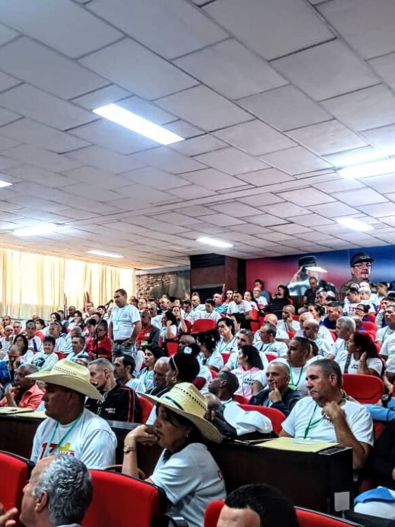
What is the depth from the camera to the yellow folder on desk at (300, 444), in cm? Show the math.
Edges: (261, 442), (331, 447)
Actual size across the line of sight ~ 28.5 cm
Apparent size = sqrt((331 - 261)**2 + (447 - 442)**2) = 70 px
Focal length ~ 550 px
Distance from the camera = focal length * actual size / apparent size = 550 * 28.5 / 70 = 223.9 cm
